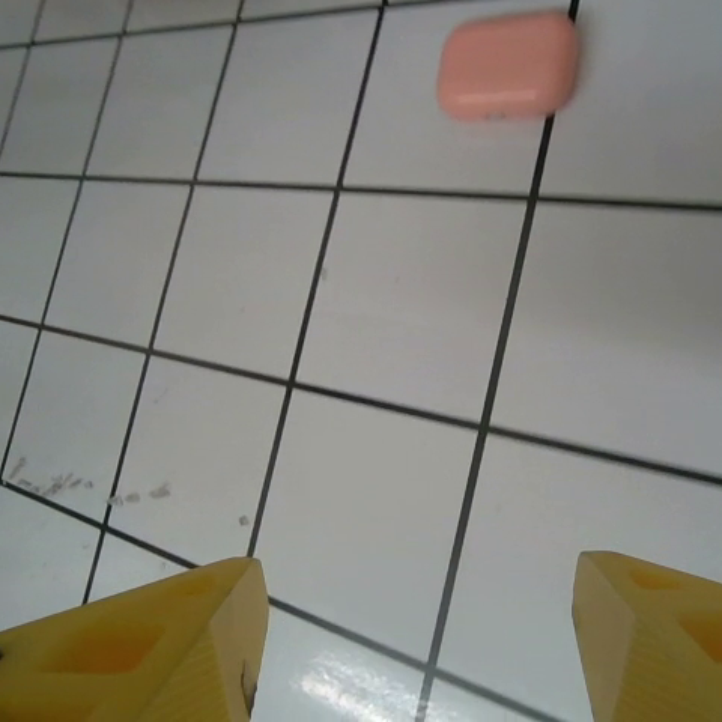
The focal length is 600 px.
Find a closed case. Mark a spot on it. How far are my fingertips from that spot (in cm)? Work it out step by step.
Where the fingertips would meet: pixel (418, 586), depth ≈ 9.3 cm
Closed case: pixel (510, 62), depth ≈ 24.6 cm
Ahead = object depth - fingertip depth = 24.6 - 9.3 = 15.3 cm
Right of the fingertips ≈ 4.2 cm
Down from the fingertips ≈ -16.2 cm
Total distance = √(ahead² + right² + down²) = √(15.3² + 4.2² + (-16.2)²) = 22.7 cm
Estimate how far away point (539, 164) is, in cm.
25.5
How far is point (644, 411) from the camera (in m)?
0.22
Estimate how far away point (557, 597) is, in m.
0.22
